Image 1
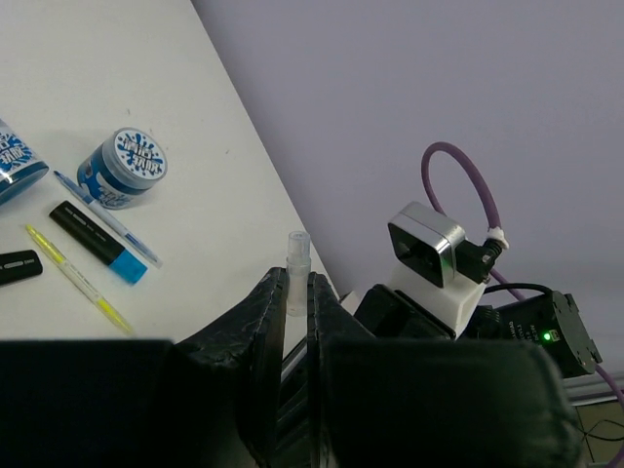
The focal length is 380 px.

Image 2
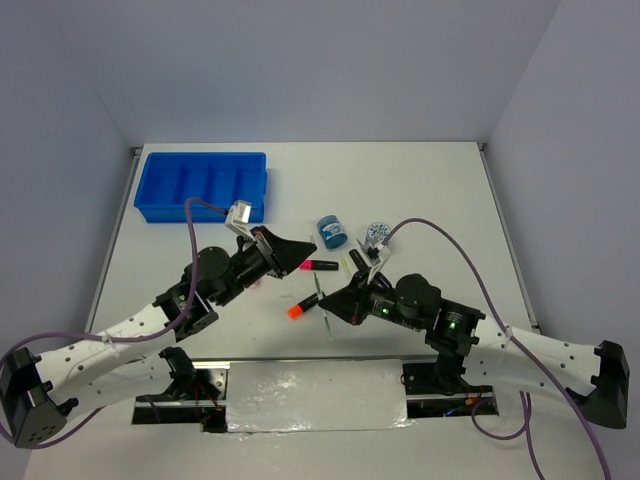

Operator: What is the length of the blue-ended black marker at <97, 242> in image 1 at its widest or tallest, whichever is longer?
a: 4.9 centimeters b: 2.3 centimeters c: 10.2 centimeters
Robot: c
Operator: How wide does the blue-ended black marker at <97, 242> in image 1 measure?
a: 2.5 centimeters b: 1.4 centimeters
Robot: a
